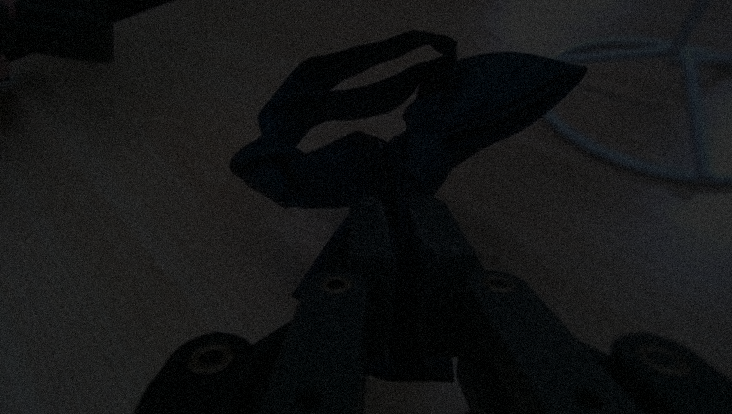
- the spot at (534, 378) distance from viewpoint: 4.9 cm
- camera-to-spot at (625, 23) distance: 27.6 cm
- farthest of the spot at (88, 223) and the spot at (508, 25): the spot at (508, 25)
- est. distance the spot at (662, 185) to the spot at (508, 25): 17.5 cm
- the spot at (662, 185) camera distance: 17.4 cm
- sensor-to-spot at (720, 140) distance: 19.0 cm
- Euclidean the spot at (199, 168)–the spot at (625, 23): 31.4 cm
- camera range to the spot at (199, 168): 20.3 cm
